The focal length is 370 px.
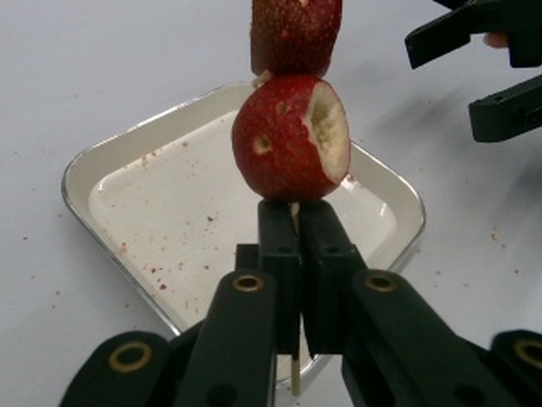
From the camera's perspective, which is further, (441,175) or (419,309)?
(441,175)

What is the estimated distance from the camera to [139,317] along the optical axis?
6.21 inches

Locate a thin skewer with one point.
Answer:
[295, 382]

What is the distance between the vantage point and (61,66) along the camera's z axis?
0.25 meters

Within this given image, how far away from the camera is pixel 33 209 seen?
7.06 inches

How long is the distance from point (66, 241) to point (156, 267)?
0.05 meters

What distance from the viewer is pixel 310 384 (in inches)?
6.11

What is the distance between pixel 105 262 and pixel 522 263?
9.03 inches

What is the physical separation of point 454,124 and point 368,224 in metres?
0.14

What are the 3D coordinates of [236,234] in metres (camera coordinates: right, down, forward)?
(-0.018, 0.016, 0.190)

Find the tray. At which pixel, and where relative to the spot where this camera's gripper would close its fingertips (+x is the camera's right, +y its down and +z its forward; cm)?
[97,170], offset (-9.7, -2.5, 7.8)

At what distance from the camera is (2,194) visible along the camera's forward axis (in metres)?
0.18

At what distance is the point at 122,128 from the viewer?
0.23 m

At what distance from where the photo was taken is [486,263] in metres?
0.21

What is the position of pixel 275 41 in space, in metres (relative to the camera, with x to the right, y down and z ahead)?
(0.001, -0.038, 0.087)

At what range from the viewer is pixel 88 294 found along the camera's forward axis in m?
0.16

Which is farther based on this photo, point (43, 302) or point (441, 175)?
point (441, 175)

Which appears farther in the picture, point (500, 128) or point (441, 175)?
point (441, 175)

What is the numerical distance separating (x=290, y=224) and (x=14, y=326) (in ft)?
0.44
